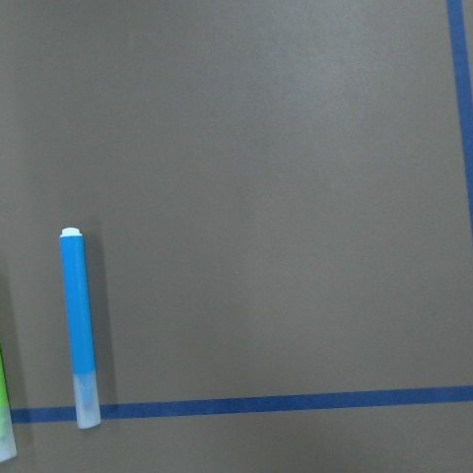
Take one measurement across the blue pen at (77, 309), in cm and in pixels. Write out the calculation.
Actual span ≈ 13.3 cm
Edges: (70, 227), (89, 426)
Span in the image = √((89 - 70)² + (426 - 227)²) = 200 px
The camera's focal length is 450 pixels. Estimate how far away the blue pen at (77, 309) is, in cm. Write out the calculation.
Depth = focal length × actual span / span in the image = 450 × 13.3 / 200 = 29.9 cm
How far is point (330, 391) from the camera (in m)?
0.30
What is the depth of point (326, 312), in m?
0.30
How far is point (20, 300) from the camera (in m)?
0.32
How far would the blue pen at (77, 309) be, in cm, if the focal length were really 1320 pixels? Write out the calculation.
Depth = focal length × actual span / span in the image = 1320 × 13.3 / 200 = 87.8 cm
